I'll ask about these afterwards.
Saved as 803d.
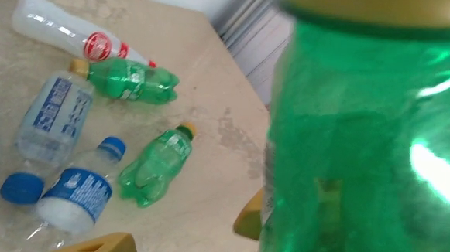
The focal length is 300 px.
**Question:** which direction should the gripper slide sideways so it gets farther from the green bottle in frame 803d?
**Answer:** right

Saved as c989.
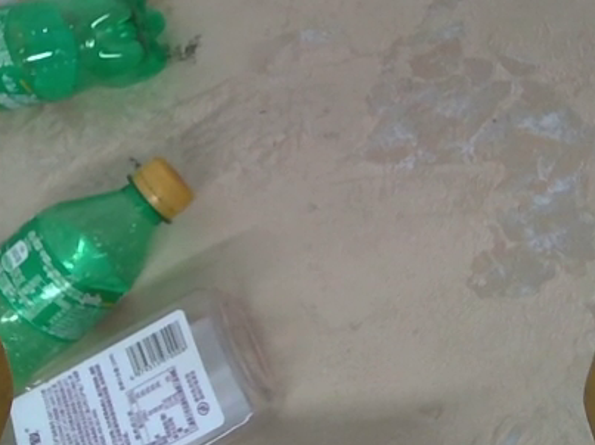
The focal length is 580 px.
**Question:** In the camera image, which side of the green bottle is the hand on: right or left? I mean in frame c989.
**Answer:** right

